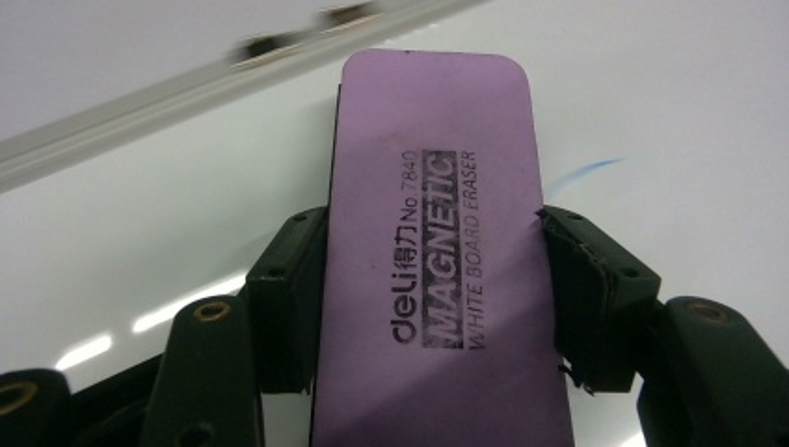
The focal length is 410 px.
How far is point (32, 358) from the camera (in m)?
0.106
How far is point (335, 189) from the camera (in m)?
0.088
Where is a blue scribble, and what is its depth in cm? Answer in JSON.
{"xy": [561, 183], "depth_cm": 12.9}
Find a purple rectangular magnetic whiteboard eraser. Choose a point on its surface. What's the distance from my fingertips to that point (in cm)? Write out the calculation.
Where the fingertips would meet: at (429, 250), depth ≈ 11.4 cm
Purple rectangular magnetic whiteboard eraser: at (440, 377), depth ≈ 7.5 cm
Ahead = object depth − fingertip depth = 7.5 − 11.4 = -3.9 cm
Right of the fingertips ≈ -0.1 cm
Down from the fingertips ≈ 2.1 cm
Straight-line distance = √(ahead² + right² + down²) = √((-3.9)² + (-0.1)² + 2.1²) = 4.4 cm
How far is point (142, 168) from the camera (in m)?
0.126
